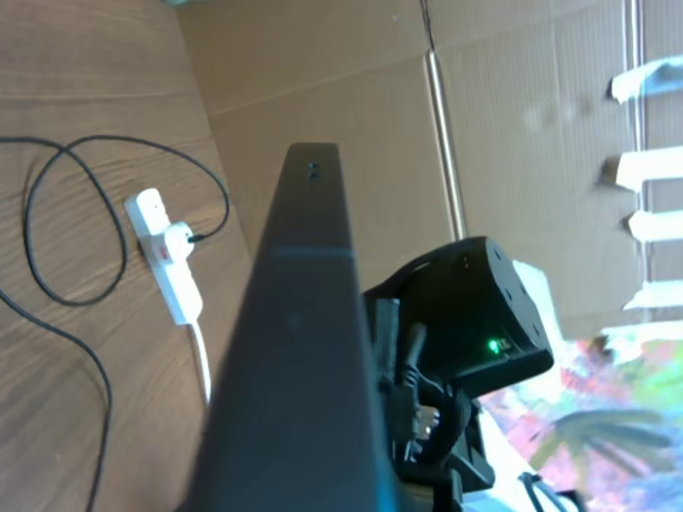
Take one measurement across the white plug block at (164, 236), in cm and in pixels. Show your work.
Actual span ≈ 20.2 cm
Opposite edges: (144, 190), (198, 313)
Span in the image = √((198 - 144)² + (313 - 190)²) = 134 px
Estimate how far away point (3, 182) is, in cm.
45.3
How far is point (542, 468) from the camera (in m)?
1.065
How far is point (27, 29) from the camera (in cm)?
51.5
